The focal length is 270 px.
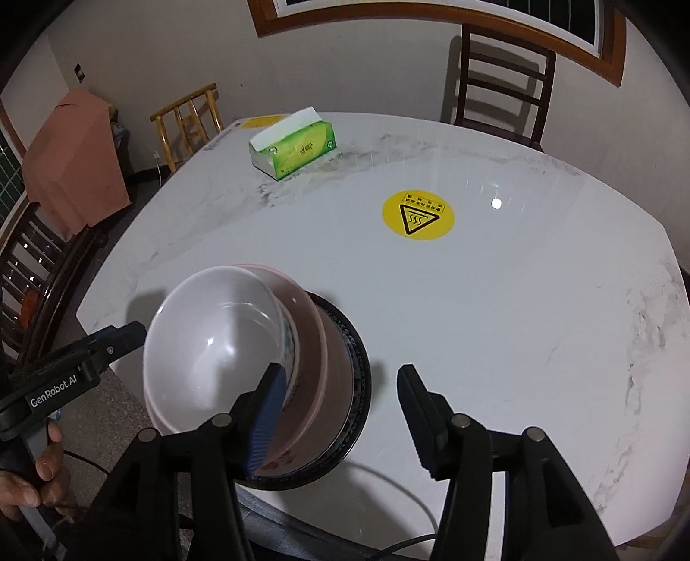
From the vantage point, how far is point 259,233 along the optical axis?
1.167 ft

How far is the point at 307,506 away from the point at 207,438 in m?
0.193

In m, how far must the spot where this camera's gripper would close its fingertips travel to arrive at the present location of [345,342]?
0.083

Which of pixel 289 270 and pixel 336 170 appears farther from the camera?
pixel 336 170

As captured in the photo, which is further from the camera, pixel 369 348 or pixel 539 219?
pixel 539 219

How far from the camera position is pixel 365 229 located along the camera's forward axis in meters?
0.329

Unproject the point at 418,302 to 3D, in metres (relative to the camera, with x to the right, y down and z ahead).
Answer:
(0.082, 0.004, 0.271)

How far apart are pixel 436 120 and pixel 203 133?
3.778ft

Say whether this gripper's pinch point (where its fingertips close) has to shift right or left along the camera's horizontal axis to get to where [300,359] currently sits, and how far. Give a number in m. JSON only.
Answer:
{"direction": "left", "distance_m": 0.024}

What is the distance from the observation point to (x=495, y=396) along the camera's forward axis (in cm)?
21.1

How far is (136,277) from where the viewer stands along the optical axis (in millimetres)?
365

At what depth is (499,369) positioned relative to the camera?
0.729 feet

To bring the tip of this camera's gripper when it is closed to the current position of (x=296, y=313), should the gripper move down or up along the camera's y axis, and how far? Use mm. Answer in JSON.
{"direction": "up", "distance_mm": 28}

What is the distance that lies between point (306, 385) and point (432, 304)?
17.5 centimetres

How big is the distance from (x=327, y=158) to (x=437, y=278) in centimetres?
30.2

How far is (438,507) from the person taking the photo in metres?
0.170

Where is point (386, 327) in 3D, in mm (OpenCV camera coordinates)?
(46, 29, 262)

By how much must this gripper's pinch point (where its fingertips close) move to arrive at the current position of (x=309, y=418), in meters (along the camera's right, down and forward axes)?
(-0.018, 0.029, 0.005)

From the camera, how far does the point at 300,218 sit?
35.6 cm

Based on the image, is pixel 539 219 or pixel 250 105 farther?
pixel 250 105

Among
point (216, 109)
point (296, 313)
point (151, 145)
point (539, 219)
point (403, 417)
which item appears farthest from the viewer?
point (151, 145)

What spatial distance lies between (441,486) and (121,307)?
1.693 feet

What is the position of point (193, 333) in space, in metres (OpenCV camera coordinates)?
(-0.113, 0.027, 0.182)

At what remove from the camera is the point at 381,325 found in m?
0.265

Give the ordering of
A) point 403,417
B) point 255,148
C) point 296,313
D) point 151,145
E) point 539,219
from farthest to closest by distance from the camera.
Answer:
point 151,145 > point 255,148 > point 539,219 > point 403,417 > point 296,313

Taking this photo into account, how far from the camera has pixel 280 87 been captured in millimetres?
934

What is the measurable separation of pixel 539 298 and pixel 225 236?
0.434 meters
